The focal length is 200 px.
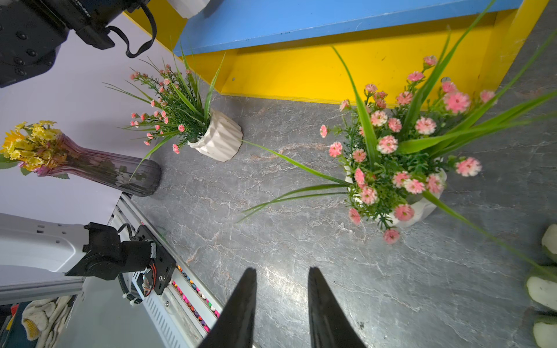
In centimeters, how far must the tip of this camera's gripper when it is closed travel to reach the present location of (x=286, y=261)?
21.9

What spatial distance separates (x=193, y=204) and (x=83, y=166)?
0.257 m

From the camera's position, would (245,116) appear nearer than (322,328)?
No

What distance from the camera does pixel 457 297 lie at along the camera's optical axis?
0.644 ft

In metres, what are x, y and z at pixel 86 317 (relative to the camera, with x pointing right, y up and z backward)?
(-0.549, -0.392, -0.553)

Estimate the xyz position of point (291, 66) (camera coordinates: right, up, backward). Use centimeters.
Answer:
(2.4, 19.5, -39.8)

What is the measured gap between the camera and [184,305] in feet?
1.248

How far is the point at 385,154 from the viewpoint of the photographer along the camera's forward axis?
0.470ft

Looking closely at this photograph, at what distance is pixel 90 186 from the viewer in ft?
1.971

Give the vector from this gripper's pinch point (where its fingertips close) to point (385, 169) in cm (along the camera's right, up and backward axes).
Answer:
(7.4, 5.0, -4.3)

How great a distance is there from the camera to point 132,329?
436 millimetres

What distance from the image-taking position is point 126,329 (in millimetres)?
447

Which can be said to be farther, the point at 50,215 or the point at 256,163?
the point at 50,215

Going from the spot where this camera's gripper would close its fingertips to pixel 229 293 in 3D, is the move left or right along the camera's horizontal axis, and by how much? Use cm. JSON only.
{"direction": "left", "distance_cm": 8.8}

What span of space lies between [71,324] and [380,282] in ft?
2.880

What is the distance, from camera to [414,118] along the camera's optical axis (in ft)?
0.451

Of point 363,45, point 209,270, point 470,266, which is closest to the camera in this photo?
point 470,266

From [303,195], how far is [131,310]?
494mm

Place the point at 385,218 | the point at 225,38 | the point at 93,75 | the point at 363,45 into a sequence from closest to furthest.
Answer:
1. the point at 385,218
2. the point at 225,38
3. the point at 363,45
4. the point at 93,75

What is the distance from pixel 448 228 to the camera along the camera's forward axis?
8.43 inches

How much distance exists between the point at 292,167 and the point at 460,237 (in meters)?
0.228

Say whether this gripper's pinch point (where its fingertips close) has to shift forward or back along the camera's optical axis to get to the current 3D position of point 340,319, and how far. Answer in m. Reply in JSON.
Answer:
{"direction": "back", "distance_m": 0.031}

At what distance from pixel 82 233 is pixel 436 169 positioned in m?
0.522

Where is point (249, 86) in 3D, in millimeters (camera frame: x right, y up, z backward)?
(-72, 179, -455)

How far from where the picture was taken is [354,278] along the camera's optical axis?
246mm

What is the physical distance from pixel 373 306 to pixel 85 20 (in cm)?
41.5

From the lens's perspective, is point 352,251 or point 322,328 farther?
point 352,251
